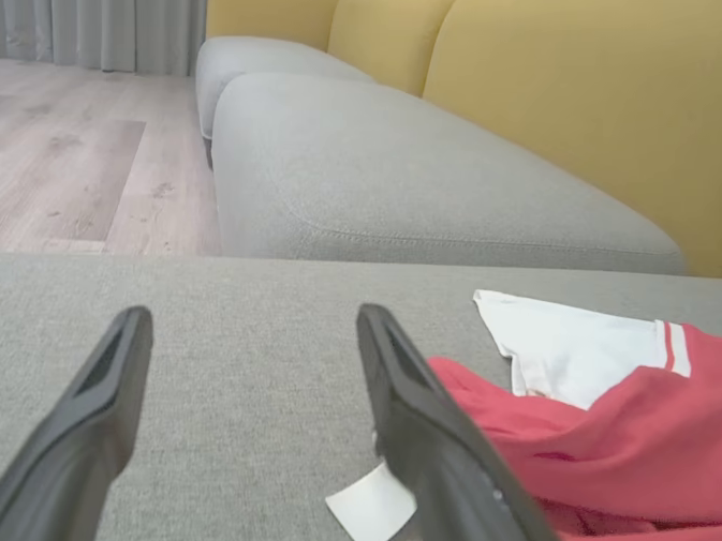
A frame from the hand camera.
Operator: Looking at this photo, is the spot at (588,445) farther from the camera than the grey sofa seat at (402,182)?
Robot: No.
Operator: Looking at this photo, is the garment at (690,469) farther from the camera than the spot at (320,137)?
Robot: No.
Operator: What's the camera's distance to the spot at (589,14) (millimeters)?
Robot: 1060
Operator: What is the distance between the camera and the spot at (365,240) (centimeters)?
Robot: 59.8
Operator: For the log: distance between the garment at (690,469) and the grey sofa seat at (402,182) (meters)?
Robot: 0.522
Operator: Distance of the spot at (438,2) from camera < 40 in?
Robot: No.
